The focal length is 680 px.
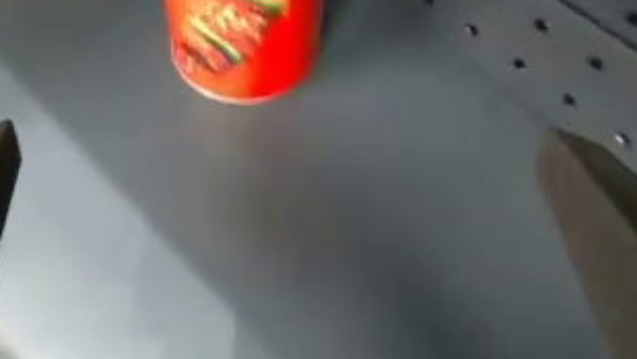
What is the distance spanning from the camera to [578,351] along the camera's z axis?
26.5 centimetres

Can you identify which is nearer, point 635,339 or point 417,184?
point 635,339

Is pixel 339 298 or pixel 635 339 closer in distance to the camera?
pixel 635 339

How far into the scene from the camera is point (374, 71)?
1.015 ft

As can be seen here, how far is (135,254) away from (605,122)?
19.8 cm

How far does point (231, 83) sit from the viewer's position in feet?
0.94

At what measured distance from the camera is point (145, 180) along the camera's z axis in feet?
0.93

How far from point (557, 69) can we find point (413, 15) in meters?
0.07

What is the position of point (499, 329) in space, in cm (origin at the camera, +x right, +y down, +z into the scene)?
(6.7, 5.7, 26.6)

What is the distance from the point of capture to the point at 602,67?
272 millimetres

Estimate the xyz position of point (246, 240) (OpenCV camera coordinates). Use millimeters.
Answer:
(-30, 25, 275)

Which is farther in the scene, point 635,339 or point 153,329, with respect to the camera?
point 153,329

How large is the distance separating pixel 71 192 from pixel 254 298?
0.297ft

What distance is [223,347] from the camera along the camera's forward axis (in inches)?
10.11

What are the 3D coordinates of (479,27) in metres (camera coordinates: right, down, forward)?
(0.068, -0.065, 0.298)

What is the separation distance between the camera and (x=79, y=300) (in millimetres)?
259

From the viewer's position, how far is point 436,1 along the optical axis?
12.04 inches

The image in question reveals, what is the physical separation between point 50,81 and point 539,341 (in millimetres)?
233

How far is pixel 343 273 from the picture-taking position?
27.2 cm

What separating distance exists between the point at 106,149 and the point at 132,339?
0.08 metres

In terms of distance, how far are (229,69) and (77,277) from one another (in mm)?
106
